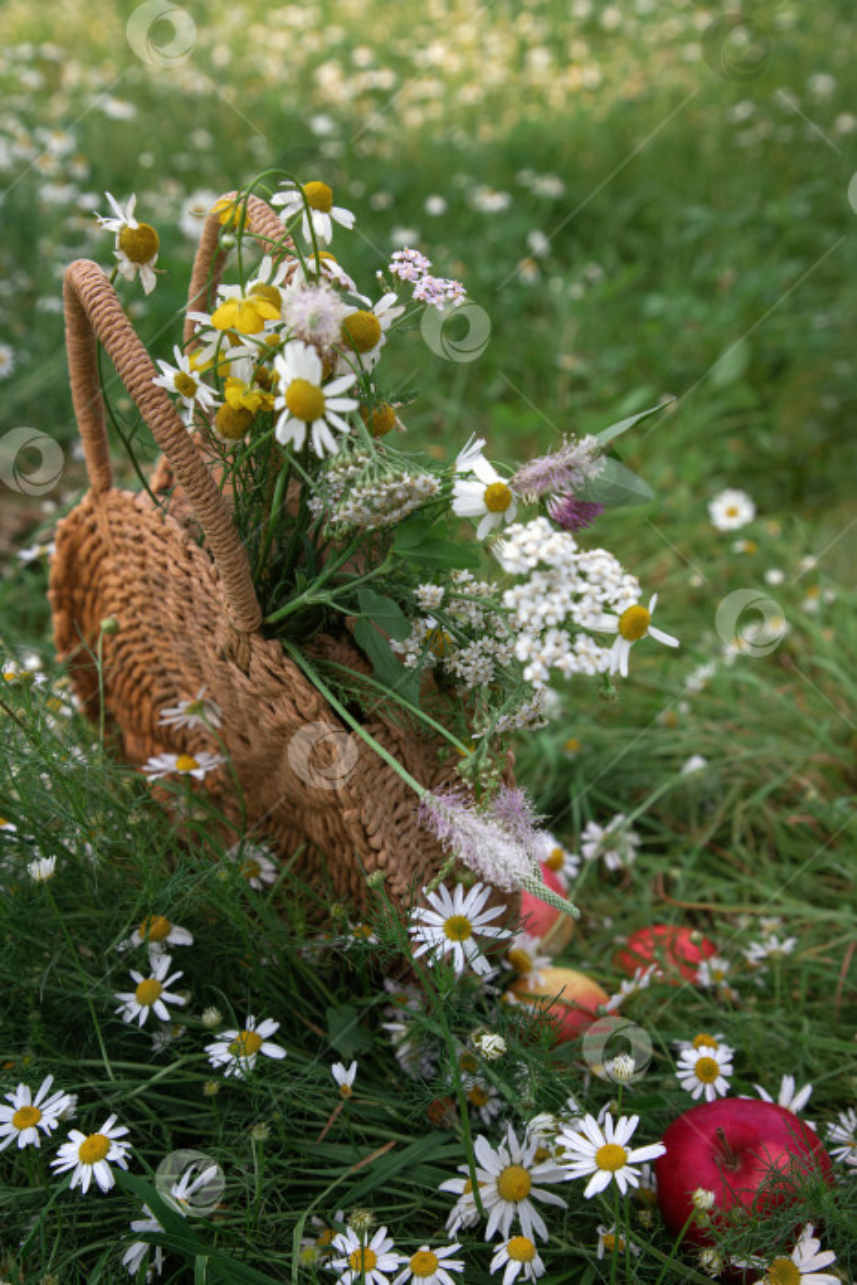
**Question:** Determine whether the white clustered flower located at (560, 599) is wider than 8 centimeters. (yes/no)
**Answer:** no

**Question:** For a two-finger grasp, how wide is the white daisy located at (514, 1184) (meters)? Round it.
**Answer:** 0.04 meters

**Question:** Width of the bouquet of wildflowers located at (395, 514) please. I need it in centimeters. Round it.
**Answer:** 16 centimeters

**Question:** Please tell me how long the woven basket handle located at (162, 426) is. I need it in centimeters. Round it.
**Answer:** 17 centimeters

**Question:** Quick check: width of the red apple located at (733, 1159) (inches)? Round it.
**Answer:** 3 inches

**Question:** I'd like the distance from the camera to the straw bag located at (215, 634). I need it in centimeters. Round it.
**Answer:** 73 centimeters

